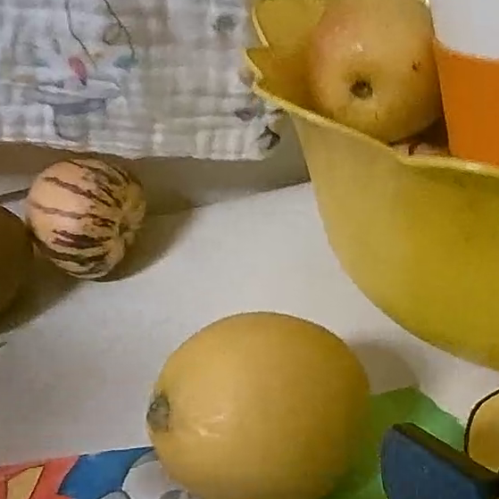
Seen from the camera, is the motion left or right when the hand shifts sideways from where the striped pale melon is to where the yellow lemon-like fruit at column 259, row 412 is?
Right.

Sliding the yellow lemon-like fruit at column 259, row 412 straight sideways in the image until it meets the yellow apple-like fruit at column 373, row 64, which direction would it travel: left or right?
Right.

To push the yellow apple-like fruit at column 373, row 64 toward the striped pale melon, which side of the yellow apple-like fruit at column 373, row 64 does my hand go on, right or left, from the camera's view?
Right.

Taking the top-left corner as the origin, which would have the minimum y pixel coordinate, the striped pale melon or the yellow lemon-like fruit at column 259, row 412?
The striped pale melon.

